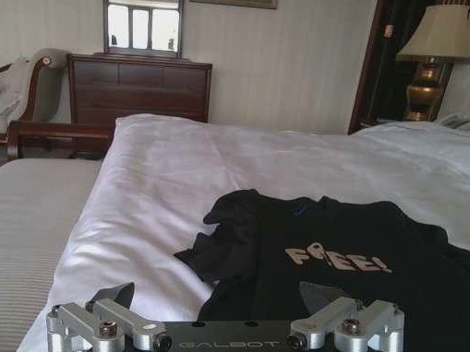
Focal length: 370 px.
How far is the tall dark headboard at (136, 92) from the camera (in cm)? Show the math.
Actual span ≈ 114.8 cm
Endpoints: (70, 88), (209, 97)
Apparent span = √((209 − 70)² + (97 − 88)²) = 139 px
Depth = focal length × actual span ÷ apparent span = 370 × 114.8 ÷ 139 = 305.6 cm
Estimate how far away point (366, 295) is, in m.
0.48
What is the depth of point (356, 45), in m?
3.54
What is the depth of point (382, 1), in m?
3.29
